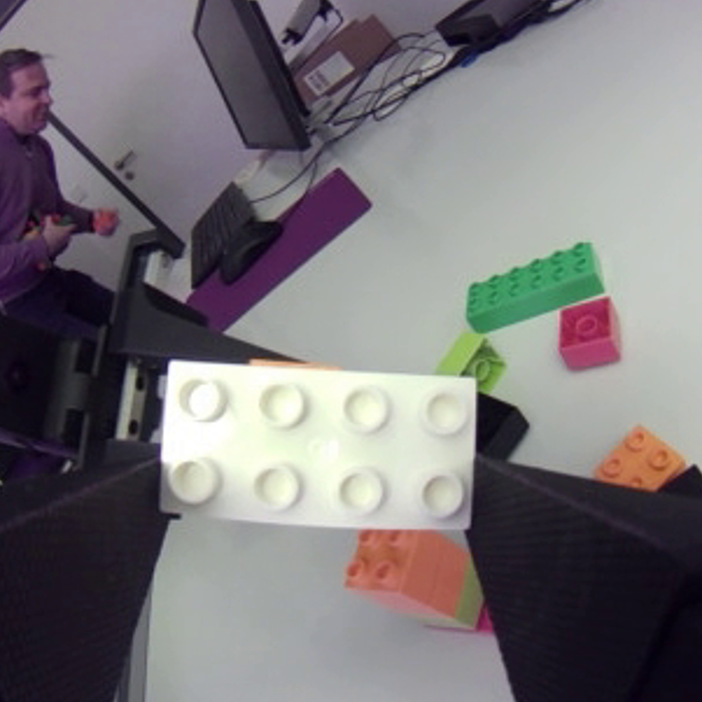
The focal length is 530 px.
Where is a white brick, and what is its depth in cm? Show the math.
Pixel: (320, 444)
Endpoints: (163, 436), (475, 457)
Size in the image = √((475 - 163)² + (457 - 436)²) = 313 px
Actual size ≈ 7.0 cm
Depth = focal length × actual size / size in the image = 530 × 7.0 / 313 = 11.9 cm
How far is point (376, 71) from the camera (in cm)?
125.3
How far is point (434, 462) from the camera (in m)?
0.112
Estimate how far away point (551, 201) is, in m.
0.396
